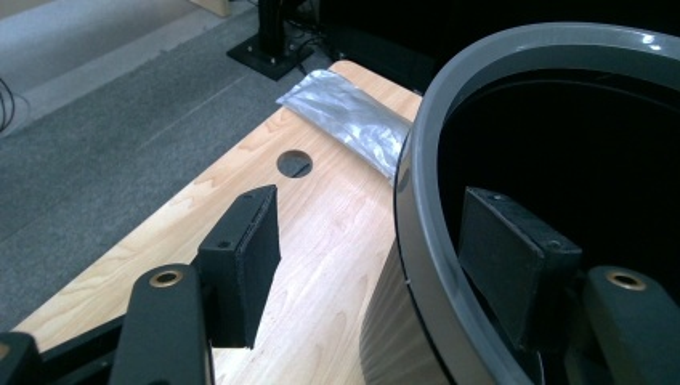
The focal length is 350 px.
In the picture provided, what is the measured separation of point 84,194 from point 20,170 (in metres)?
0.247

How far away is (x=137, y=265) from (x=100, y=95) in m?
1.351

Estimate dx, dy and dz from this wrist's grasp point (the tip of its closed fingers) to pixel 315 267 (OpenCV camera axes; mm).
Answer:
(-38, 78, 285)

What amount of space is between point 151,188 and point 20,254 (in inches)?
15.32

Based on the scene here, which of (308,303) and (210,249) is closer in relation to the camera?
(210,249)

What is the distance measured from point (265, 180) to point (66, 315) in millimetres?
250

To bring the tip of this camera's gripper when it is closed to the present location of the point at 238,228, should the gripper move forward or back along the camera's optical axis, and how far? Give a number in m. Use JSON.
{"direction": "back", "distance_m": 0.035}

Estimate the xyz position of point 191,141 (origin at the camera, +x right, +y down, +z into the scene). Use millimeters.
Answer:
(-559, -191, 1310)

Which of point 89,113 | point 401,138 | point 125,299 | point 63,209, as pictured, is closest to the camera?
point 125,299

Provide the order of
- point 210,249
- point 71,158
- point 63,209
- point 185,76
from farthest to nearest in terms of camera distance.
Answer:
point 185,76
point 71,158
point 63,209
point 210,249

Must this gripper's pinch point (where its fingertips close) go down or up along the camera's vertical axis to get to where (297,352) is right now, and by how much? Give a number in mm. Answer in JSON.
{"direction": "down", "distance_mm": 152}

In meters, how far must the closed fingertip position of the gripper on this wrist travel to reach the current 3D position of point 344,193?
0.348

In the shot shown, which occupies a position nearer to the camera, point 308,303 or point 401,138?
point 308,303

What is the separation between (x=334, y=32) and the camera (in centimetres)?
153.0

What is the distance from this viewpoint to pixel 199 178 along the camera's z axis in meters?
0.450

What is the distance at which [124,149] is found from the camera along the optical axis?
4.127 feet

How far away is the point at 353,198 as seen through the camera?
45.9cm

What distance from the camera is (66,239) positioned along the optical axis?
104.4 centimetres

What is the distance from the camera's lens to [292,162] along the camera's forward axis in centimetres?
48.3

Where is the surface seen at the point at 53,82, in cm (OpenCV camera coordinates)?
(-116.6, -44.8, 140.7)

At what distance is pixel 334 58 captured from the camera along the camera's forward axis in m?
1.650

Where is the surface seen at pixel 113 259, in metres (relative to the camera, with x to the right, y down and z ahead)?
(-0.248, 0.073, 0.378)

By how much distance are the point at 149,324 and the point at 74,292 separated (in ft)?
1.289

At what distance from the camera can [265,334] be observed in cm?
35.2

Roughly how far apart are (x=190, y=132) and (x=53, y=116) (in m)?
0.514

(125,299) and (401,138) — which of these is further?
(401,138)

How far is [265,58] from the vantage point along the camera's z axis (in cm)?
160.3
